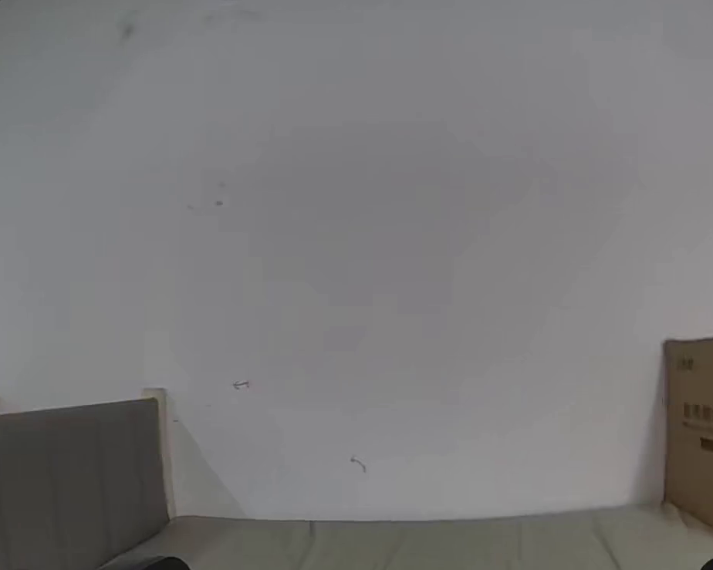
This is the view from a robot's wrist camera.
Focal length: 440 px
[request] Is the camera more than 200 cm away from pixel (x=228, y=426)?
[reply] Nope.
[request] please estimate depth for pixel (x=363, y=271)
Round it.
[reply] Approx. 123 cm.
[request] What's the spatial distance between pixel (x=228, y=426) and pixel (x=522, y=199)? Round it.
[reply] Approx. 108 cm.
[request] How far into the scene is pixel (x=155, y=275), counting from the camera? Round it.
[reply] Approx. 131 cm.
[request] Distance of pixel (x=594, y=110) from camera < 90 cm?
[reply] Nope.
[request] Pixel (x=226, y=141) is how far from the camera? Round it.
[reply] Approx. 137 cm.
[request] From where this photo was taken, how far away is pixel (x=522, y=199)? Round it.
[reply] Approx. 122 cm.
